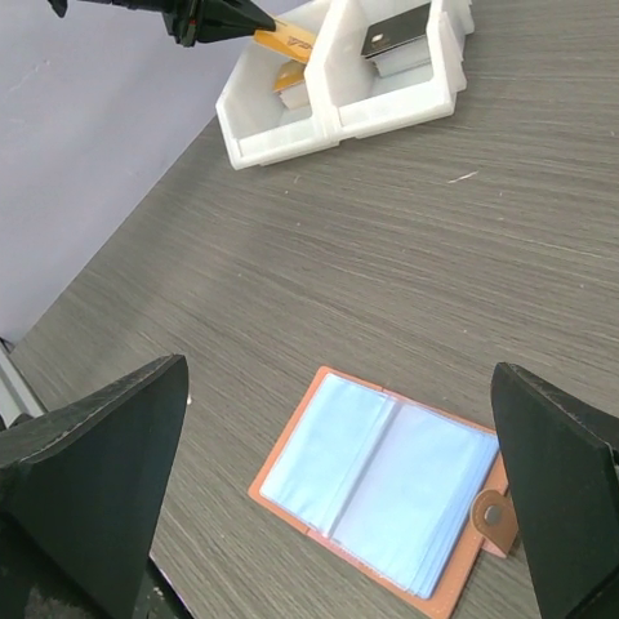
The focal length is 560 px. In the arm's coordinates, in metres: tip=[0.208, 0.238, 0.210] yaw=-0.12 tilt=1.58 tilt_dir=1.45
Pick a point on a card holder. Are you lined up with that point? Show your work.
Card holder: pixel (363, 473)
Going straight down, the gripper lands at: (524, 561)
Gap right in the image ≈ -0.081 m
Gap up in the image ≈ 0.056 m
Image right, in the arm's axes = (cos(yaw), sin(yaw)) = (cos(-0.12), sin(-0.12)) = (0.993, -0.120)
Image up, in the arm's axes = (-sin(yaw), cos(yaw)) = (0.120, 0.993)
Move = gap right × image right + gap up × image up = -0.081 × (0.993, -0.120) + 0.056 × (0.120, 0.993) = (-0.074, 0.065) m
Goal = tip + move = (0.208, 0.238) + (-0.074, 0.065) = (0.134, 0.303) m
Distance to move = √((-0.074)² + 0.065²) = 0.098 m
Lined up (within 0.02 m)? 0.098 ≥ 0.02, so no
